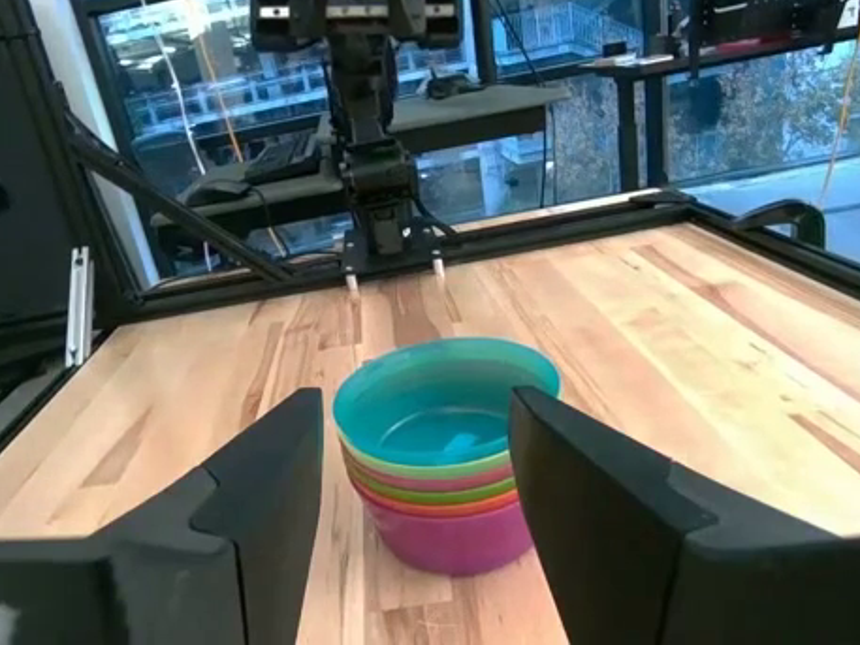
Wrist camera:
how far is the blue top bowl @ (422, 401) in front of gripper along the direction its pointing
222mm
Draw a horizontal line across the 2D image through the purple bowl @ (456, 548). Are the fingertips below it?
no
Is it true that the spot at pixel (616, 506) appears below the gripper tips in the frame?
yes
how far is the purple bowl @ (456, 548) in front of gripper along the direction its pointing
137mm
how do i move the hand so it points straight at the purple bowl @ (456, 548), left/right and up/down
right by 33mm / down by 154mm
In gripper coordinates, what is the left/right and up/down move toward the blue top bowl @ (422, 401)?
right by 23mm / down by 122mm
